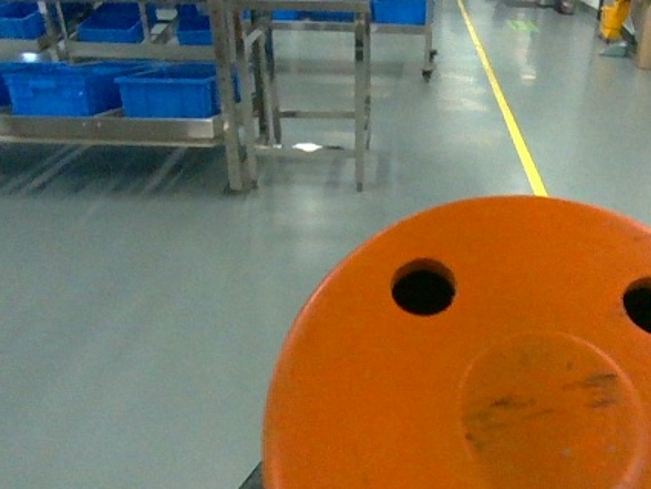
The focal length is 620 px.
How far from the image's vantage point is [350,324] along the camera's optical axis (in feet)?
0.27

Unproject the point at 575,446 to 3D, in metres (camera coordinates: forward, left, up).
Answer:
(0.069, -0.030, -0.024)

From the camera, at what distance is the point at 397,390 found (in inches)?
3.04

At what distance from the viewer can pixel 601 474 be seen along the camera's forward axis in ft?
0.22

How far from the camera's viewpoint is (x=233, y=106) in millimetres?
2519

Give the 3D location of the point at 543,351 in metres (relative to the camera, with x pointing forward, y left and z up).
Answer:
(0.076, -0.028, -0.014)

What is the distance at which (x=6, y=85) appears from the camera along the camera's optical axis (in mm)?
2775

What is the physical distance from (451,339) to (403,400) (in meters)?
0.01

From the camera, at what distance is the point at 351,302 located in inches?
3.32

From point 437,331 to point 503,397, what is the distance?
1.2 cm

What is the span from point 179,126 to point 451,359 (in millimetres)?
2471

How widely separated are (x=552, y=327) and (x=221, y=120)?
254.8 cm

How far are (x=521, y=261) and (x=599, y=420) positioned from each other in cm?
2.3

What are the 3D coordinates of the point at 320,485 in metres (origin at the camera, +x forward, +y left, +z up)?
(0.073, 0.000, -0.029)

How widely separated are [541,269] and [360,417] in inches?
1.25

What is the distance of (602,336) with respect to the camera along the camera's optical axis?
76mm

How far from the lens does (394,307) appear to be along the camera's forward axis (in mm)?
83

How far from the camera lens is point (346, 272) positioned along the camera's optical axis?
0.09 metres
